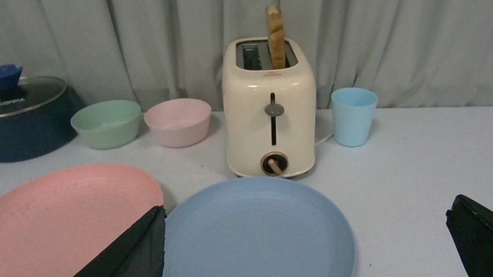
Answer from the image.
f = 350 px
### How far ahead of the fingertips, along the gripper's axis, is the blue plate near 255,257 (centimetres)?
19.7 centimetres.

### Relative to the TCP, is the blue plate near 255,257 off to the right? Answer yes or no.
No.

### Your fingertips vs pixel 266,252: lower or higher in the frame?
Higher.

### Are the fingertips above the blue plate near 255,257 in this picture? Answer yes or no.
Yes.

